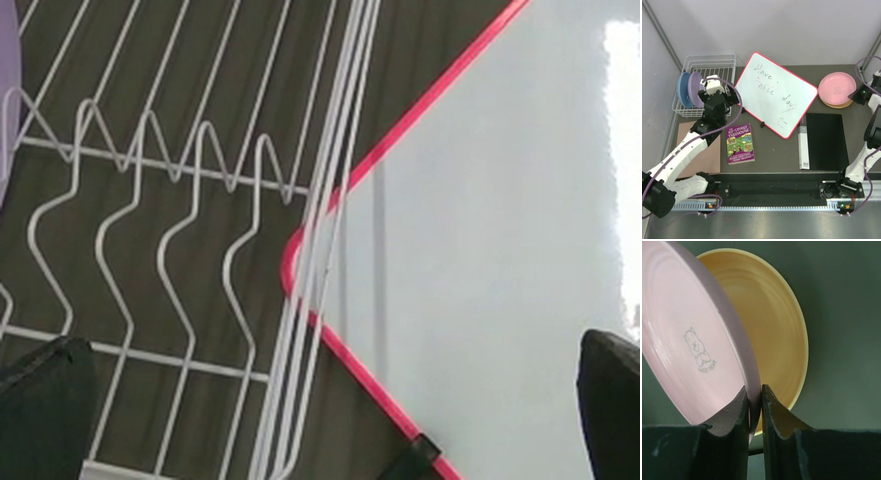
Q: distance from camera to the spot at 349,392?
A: I'd estimate 0.412 m.
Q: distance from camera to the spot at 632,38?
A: I'd estimate 0.363 m.
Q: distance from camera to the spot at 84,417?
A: I'd estimate 0.144 m.
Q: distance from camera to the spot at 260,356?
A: I'd estimate 0.418 m.
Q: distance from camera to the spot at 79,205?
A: I'd estimate 0.453 m.
